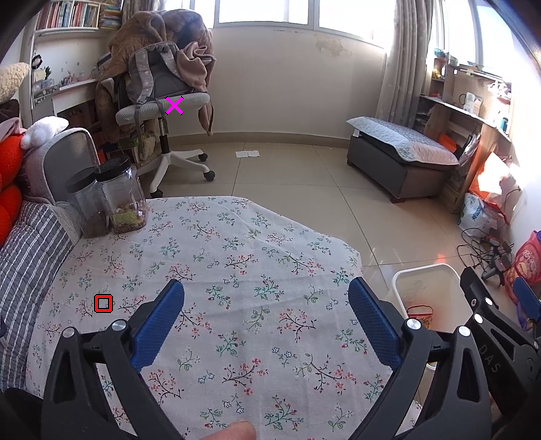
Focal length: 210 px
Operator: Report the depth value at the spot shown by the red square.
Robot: 269 mm
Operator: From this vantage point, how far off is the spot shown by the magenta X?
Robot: 753 mm
